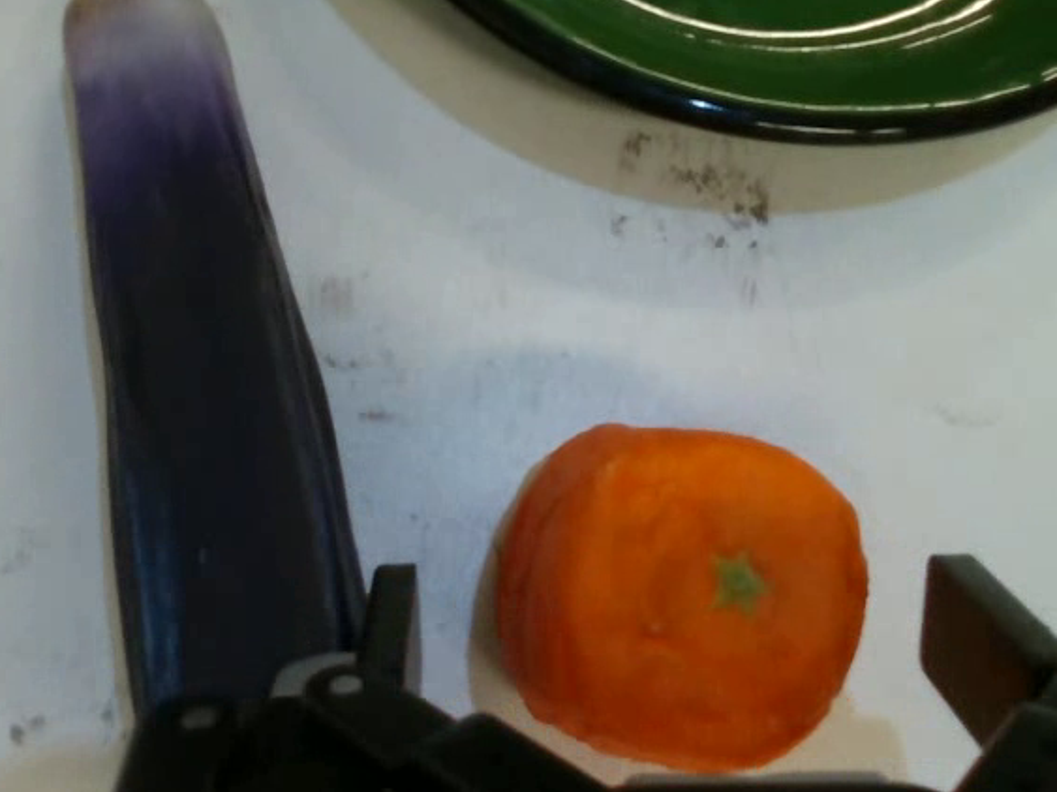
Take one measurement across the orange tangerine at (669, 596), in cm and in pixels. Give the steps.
Physical size: about 6.9 cm
Edge pixels: (492, 571), (862, 624)
Size in the image = sqrt((862 - 492)^2 + (624 - 571)^2) = 374 px
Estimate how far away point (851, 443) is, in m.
0.23
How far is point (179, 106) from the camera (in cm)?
20.6
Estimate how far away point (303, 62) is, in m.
0.24
